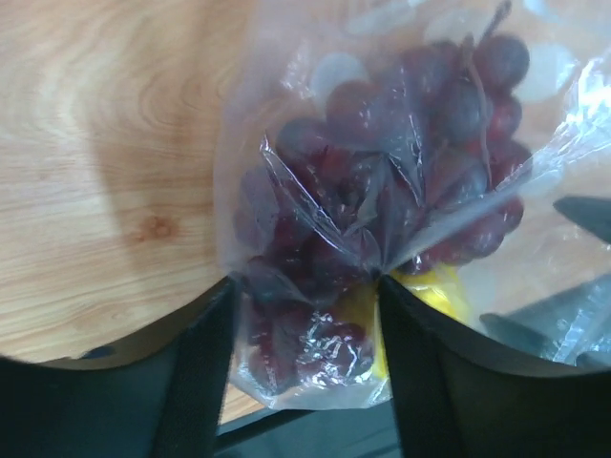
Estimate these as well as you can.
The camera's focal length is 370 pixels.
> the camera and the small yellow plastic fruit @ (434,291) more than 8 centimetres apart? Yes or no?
yes
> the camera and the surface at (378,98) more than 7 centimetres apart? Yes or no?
yes
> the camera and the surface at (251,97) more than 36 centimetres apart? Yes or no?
no
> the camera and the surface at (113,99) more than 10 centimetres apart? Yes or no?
yes
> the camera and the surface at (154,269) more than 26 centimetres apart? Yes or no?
no
